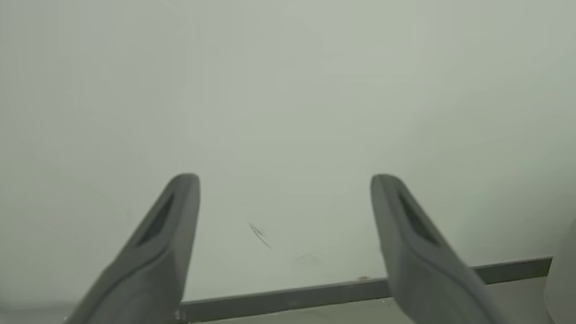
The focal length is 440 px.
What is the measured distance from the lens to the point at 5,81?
0.613 metres

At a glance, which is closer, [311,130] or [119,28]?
[119,28]

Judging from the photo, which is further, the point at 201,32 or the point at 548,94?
the point at 548,94

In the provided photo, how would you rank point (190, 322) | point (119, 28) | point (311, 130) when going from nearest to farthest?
point (119, 28), point (311, 130), point (190, 322)

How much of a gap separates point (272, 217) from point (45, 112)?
0.393m

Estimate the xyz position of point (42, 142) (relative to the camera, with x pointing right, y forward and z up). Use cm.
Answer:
(-37.4, 65.4, 3.0)

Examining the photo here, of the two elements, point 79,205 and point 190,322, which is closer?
point 79,205

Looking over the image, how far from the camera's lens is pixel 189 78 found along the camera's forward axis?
64.2 cm

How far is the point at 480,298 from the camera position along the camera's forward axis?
0.066m

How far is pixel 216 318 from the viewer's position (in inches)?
32.42

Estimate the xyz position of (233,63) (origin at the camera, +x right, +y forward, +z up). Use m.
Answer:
(-0.080, 0.641, 0.147)

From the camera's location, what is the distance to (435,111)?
710mm

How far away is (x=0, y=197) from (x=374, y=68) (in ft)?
2.055

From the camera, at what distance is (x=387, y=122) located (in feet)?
2.327

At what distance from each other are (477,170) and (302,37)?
0.400 metres

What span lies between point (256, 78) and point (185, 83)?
108mm

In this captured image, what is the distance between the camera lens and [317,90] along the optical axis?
0.673 m

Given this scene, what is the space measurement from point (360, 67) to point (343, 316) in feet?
1.554

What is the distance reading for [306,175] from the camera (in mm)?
734

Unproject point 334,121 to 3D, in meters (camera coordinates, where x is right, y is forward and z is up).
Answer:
(0.076, 0.697, 0.067)

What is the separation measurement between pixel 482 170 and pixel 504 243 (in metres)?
0.187

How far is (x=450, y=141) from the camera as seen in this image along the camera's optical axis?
0.737m

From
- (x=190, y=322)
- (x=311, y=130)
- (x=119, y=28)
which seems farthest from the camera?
(x=190, y=322)
